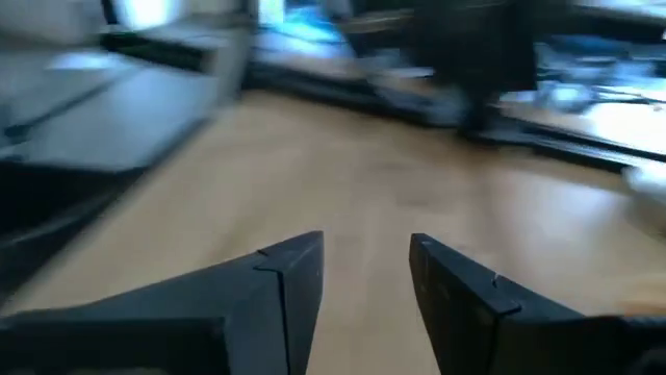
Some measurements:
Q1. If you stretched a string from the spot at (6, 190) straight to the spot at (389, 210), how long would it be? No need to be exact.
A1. 37 cm.

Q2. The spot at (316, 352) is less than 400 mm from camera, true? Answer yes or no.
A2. Yes.

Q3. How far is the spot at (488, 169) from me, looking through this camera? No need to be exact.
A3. 46 cm.

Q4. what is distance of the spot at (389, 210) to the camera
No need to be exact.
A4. 37 cm.

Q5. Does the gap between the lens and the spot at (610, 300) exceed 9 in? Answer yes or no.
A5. Yes.

